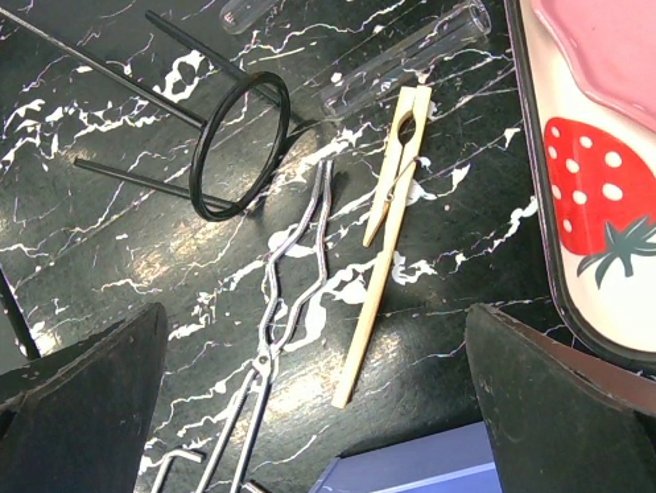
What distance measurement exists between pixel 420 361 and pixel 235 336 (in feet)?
0.35

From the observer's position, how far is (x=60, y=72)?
0.35m

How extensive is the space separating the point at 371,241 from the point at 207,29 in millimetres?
170

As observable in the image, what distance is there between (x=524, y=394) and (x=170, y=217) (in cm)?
25.9

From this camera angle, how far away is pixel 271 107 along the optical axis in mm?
310

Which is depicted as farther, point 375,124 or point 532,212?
point 375,124

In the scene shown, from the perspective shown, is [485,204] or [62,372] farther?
[485,204]

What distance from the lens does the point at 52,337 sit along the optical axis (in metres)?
0.33

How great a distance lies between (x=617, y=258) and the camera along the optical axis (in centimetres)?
25.7

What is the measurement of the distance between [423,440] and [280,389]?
8.4cm

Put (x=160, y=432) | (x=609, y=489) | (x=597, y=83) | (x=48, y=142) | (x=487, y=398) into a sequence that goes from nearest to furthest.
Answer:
(x=609, y=489) → (x=487, y=398) → (x=597, y=83) → (x=160, y=432) → (x=48, y=142)

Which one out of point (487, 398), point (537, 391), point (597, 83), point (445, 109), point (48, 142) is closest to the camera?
point (537, 391)

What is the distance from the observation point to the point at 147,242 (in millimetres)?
322

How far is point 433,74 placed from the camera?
289mm

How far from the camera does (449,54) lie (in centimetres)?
28.8

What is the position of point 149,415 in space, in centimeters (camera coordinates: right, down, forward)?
(-4.6, 4.4, 13.3)

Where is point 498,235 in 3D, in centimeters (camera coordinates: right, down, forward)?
(9.0, -0.6, 27.5)

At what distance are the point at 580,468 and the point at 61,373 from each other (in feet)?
0.30

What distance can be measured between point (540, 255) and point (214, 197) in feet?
0.61

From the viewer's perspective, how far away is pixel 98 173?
13.15 inches

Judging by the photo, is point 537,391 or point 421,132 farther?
point 421,132

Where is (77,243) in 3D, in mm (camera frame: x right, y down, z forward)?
(-164, -2, 334)

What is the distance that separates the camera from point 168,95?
1.071 ft
